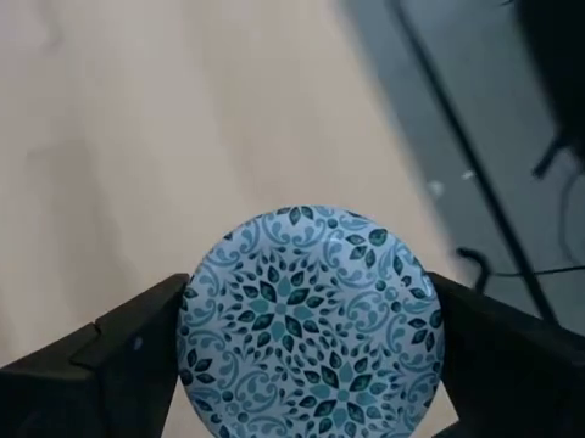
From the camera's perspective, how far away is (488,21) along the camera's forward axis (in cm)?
145.4

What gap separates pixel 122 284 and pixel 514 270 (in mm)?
1398

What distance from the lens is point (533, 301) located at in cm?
137.3

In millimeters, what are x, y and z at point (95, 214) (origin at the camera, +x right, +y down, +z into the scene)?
(-175, -4, 337)

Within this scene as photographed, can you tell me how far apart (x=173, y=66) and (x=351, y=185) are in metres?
0.250

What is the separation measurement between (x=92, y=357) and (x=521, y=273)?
1555mm

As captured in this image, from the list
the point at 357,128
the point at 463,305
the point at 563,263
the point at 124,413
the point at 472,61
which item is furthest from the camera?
the point at 472,61

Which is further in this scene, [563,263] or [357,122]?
[563,263]

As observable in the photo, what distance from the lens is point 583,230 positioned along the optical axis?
1455 millimetres

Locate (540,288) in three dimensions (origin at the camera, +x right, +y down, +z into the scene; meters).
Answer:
(0.817, 0.232, 1.356)

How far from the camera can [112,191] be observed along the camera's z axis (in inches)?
13.67

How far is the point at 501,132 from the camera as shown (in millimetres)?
1503

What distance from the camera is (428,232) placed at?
0.270 metres

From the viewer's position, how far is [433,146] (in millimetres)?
1453

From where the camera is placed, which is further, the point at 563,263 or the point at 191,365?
the point at 563,263

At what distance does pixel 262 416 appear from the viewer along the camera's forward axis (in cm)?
8.2

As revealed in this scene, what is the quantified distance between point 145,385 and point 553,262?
161.8 centimetres

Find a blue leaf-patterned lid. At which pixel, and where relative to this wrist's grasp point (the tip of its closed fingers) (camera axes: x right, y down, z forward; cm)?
[310,323], offset (0.1, 0.2, -2.7)
